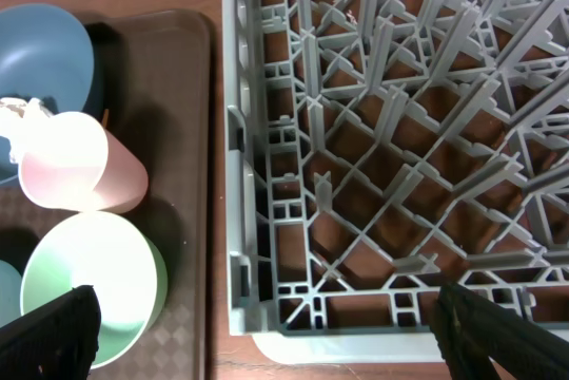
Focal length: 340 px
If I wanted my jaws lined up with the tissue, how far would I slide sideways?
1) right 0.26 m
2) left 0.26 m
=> 2) left 0.26 m
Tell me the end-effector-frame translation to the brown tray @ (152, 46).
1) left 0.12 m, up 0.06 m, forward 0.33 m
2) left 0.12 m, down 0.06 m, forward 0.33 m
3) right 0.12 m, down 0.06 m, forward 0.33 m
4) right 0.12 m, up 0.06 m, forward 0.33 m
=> 1) left 0.12 m, up 0.06 m, forward 0.33 m
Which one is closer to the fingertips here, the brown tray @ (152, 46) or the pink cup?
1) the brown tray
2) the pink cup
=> 2) the pink cup
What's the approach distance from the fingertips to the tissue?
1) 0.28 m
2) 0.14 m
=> 1) 0.28 m
